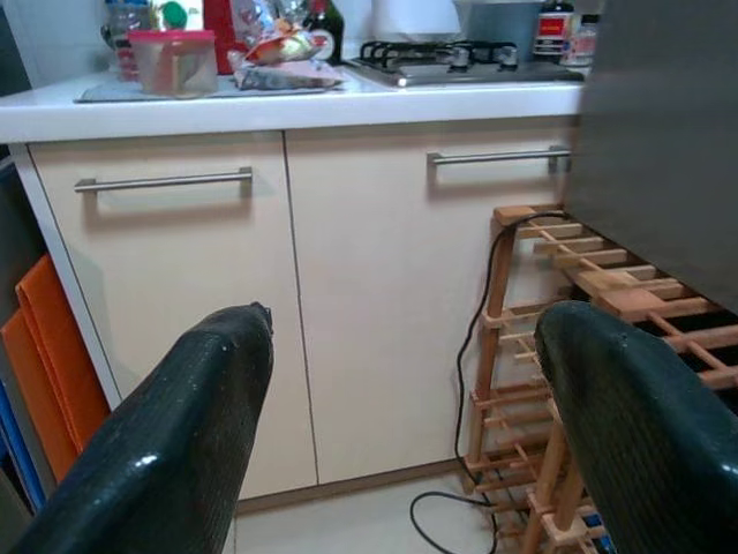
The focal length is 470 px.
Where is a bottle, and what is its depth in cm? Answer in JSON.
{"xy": [551, 31], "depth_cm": 89.3}
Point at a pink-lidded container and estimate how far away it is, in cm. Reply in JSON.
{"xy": [175, 60], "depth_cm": 52.1}
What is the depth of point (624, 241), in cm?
55.3
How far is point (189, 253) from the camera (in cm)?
62.2
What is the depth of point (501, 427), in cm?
85.4
